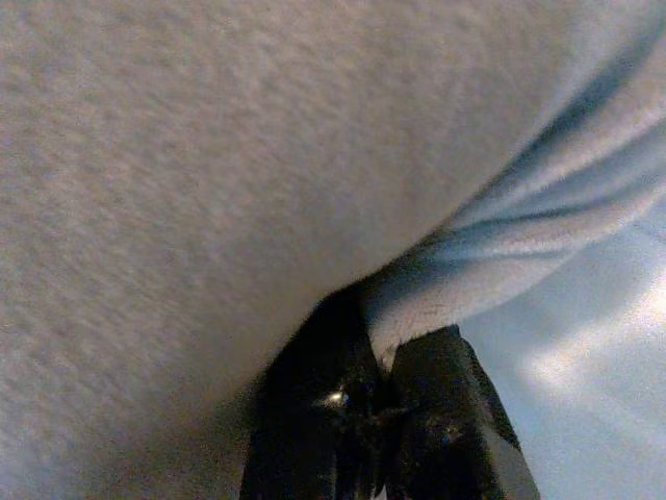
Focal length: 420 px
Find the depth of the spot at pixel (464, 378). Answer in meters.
approx. 0.063 meters
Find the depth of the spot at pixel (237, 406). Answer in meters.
approx. 0.065 meters
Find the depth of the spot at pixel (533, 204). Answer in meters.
approx. 0.066 meters
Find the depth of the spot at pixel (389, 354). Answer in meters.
approx. 0.066 meters
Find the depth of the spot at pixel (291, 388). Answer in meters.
approx. 0.061 meters
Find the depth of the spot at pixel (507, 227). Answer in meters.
approx. 0.068 meters
